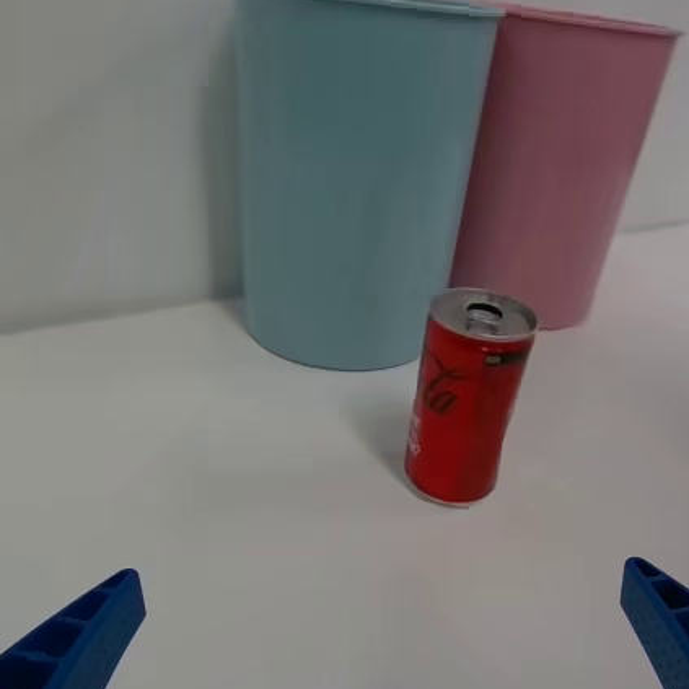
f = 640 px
How broad is the small red aluminum can seen at x=469, y=399, in millimetres? Answer: Roughly 46 millimetres.
If you measured the small red aluminum can seen at x=469, y=399 with a tape, what would you get along its longest side, in millimetres? Answer: I'd put the small red aluminum can seen at x=469, y=399 at 109 millimetres.
Range to the pink bin seen at x=562, y=163, in millimetres? Answer: The depth is 450 millimetres.
Measure the small red aluminum can seen at x=469, y=399 to the light blue bin seen at x=355, y=173, straight line. I need it in millimetres. Answer: approx 159 millimetres
